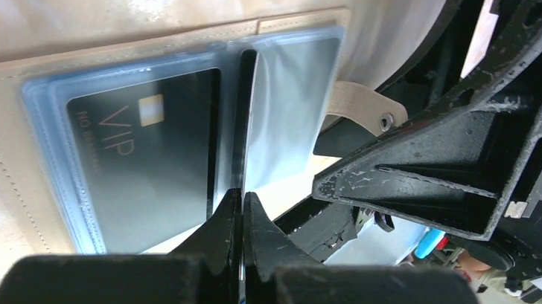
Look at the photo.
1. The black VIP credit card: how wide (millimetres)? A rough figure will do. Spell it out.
Fifty-nine millimetres
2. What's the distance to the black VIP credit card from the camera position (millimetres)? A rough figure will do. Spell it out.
One hundred twenty-five millimetres
